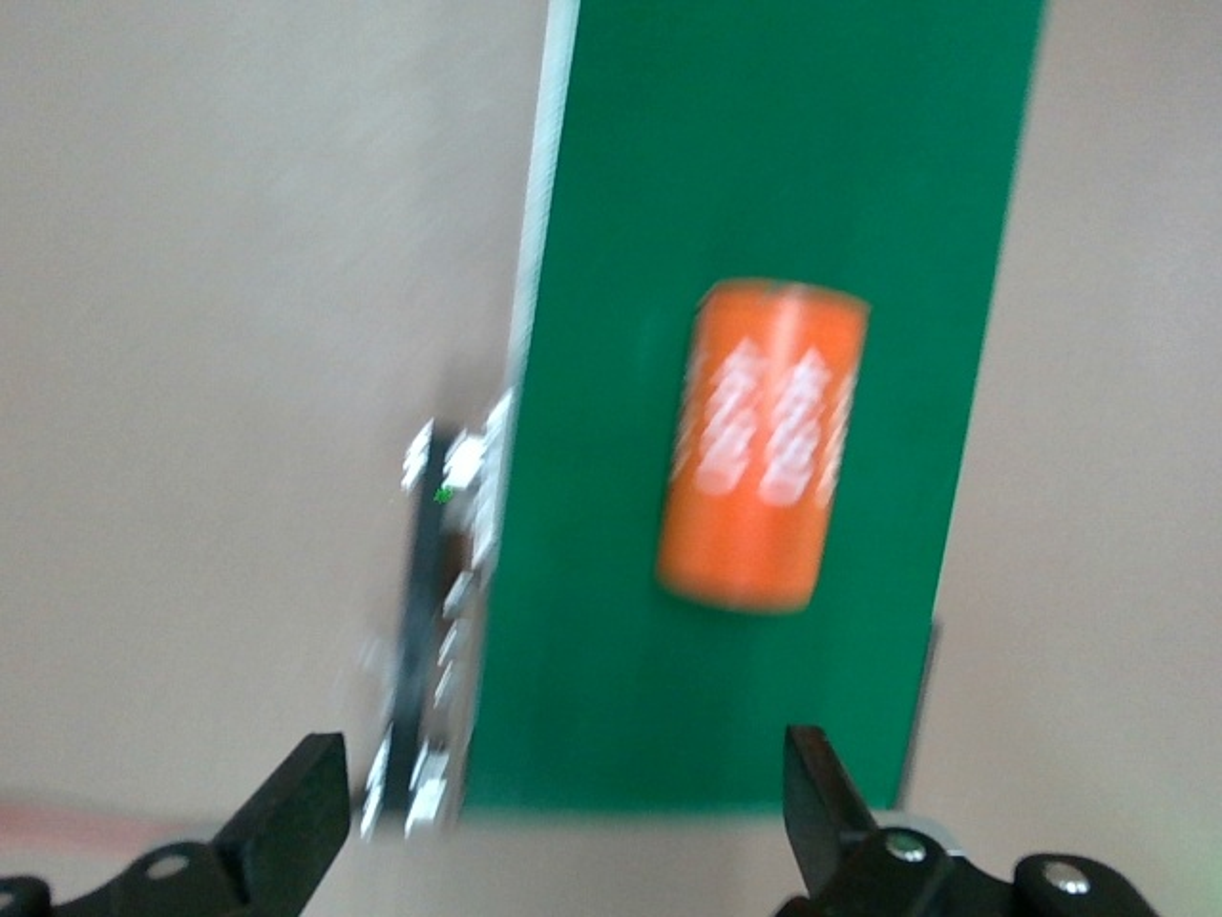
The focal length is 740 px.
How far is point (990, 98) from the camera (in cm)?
22.9
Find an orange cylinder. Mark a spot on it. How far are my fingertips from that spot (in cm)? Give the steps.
Where the fingertips would meet: at (570, 746), depth ≈ 16.4 cm
Orange cylinder: at (774, 362), depth ≈ 20.5 cm
Forward = object depth − fingertip depth = 20.5 − 16.4 = 4.1 cm
Right of the fingertips ≈ 5.4 cm
Down from the fingertips ≈ -9.1 cm
Straight-line distance = √(forward² + right² + down²) = √(4.1² + 5.4² + (-9.1)²) = 11.3 cm
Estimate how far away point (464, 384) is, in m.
0.279
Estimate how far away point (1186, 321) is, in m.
0.340
